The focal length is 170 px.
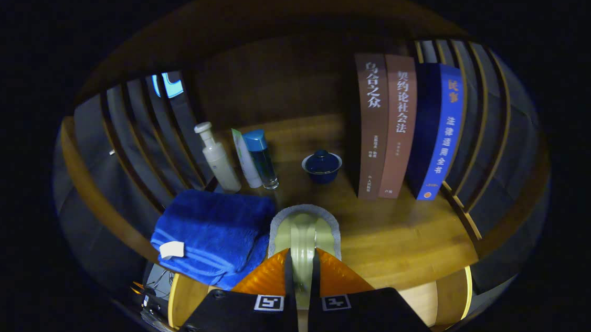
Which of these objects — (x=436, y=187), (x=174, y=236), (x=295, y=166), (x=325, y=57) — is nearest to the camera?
(x=174, y=236)

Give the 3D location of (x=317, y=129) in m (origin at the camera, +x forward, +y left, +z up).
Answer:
(0.376, -0.048, 0.095)

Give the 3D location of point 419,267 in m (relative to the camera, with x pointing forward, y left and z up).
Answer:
(0.141, -0.163, -0.148)

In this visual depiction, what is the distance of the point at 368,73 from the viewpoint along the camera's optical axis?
6.32 inches

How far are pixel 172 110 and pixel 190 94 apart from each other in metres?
0.088

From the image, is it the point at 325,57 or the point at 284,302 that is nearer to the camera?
the point at 284,302

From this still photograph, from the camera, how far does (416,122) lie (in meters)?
0.223

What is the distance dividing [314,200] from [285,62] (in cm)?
32.3

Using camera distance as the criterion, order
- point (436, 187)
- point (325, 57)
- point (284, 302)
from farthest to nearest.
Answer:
point (325, 57) > point (436, 187) > point (284, 302)

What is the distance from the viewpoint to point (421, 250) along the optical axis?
162 millimetres

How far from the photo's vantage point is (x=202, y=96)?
1.145ft

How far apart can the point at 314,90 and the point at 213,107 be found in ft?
0.794

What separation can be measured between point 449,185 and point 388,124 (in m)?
0.200

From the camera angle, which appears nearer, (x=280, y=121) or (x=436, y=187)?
(x=436, y=187)

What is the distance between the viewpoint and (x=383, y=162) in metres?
0.227

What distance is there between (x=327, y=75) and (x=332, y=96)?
5.4 cm

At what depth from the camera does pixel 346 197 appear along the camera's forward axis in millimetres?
289

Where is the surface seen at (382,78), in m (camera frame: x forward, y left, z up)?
(0.160, -0.099, 0.122)

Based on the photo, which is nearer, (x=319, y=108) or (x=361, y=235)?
(x=361, y=235)

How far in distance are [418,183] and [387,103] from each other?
16.9cm

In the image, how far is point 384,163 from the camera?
22.9cm

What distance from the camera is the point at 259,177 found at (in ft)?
1.154

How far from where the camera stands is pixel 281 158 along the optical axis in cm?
43.4
